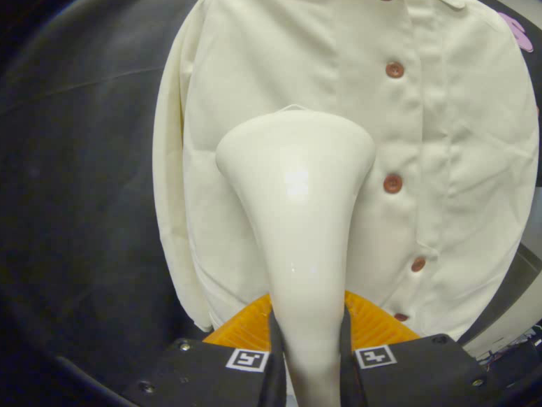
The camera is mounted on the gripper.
The cream button-up shirt located at column 455, row 119 is less than 90mm from camera, true? (Y/N) N
Point column 203, row 299 or point column 248, row 53, farther from camera? Point column 203, row 299, it's more distant.
is point column 503, row 200 more distant from the lens than point column 140, row 104
(Y/N) N
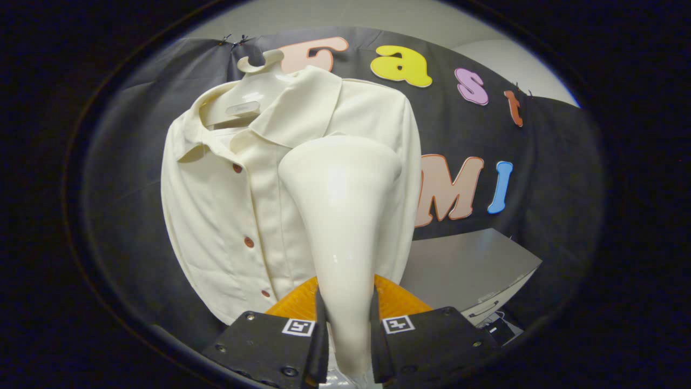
The cream button-up shirt located at column 227, row 205 is less than 70mm from camera, true? (Y/N) N
Point column 267, row 288 or point column 257, row 188, farther from camera? Point column 267, row 288, it's more distant.
is point column 393, row 89 more distant from the lens than point column 432, row 119
(Y/N) N
